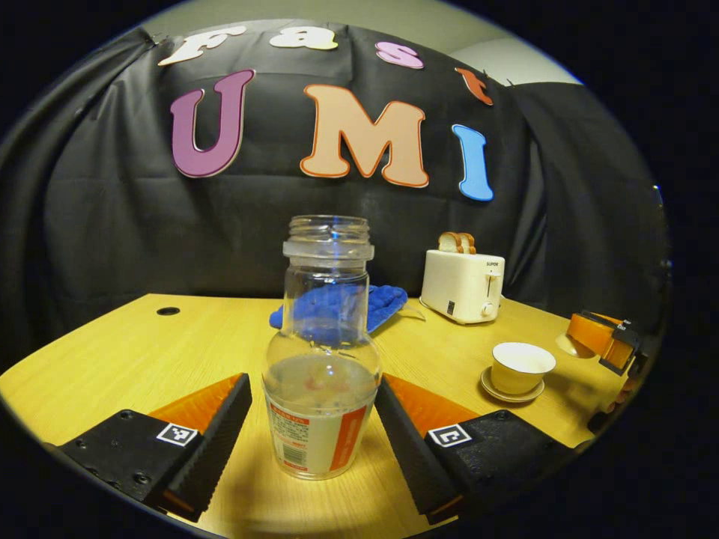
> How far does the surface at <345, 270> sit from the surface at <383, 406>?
9.2 cm.
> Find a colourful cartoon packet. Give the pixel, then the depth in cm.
I can't find the colourful cartoon packet in this picture.
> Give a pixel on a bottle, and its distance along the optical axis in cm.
<322, 351>, 9.6 cm
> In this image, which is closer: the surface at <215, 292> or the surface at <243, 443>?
The surface at <243, 443>.
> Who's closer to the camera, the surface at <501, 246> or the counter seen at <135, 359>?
The counter seen at <135, 359>.
